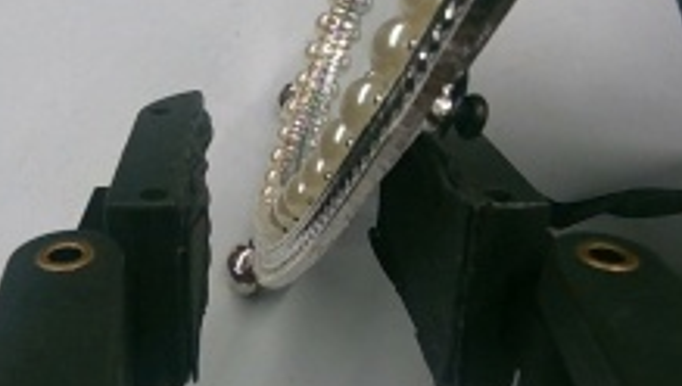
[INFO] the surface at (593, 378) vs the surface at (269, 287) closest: The surface at (593, 378).
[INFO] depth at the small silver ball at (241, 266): 15.9 cm.
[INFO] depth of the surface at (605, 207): 17.6 cm.
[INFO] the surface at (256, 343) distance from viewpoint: 15.2 cm.
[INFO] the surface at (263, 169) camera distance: 18.4 cm.
